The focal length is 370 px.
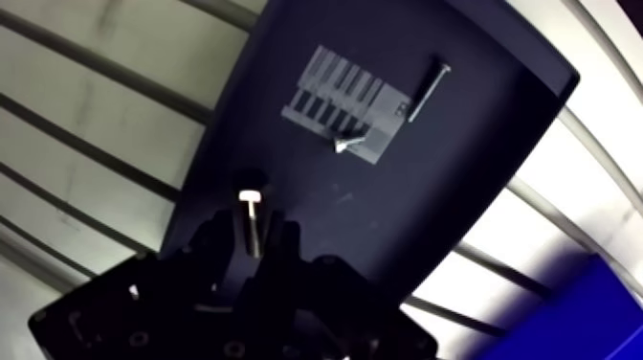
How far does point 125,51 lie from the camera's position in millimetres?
150

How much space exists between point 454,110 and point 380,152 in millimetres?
41

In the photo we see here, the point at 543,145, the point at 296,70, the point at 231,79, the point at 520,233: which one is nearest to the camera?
the point at 231,79

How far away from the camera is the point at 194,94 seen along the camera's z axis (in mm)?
162

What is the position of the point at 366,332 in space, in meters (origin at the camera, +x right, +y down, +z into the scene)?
(0.014, 0.040, 0.097)

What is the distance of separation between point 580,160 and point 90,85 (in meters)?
0.277

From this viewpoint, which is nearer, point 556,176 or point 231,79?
point 231,79

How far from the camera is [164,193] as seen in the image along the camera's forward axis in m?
0.191

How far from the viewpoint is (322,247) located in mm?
198

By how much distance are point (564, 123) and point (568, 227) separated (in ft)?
0.260

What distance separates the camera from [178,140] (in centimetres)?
17.4

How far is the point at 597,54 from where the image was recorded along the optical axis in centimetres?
14.5

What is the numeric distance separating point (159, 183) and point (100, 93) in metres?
0.060

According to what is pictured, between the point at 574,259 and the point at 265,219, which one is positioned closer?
the point at 265,219

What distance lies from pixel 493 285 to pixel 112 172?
0.822 feet

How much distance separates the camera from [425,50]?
146mm

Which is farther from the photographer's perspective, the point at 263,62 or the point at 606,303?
the point at 606,303

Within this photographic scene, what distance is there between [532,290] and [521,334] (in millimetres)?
39

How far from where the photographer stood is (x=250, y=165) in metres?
0.173

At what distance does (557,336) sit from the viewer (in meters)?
0.208

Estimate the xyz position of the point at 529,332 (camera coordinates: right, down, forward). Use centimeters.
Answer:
(16.4, 11.0, 23.4)

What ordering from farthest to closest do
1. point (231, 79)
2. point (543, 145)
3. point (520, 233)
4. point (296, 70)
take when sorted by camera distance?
point (520, 233) → point (543, 145) → point (296, 70) → point (231, 79)

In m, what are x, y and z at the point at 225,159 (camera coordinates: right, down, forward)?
(-0.044, -0.015, 0.172)
